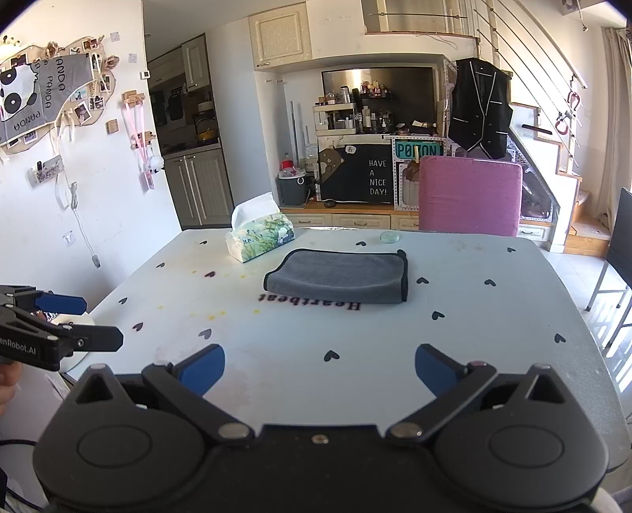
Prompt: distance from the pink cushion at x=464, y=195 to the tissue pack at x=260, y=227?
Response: Approx. 1.57 m

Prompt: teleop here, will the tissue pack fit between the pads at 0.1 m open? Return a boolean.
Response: False

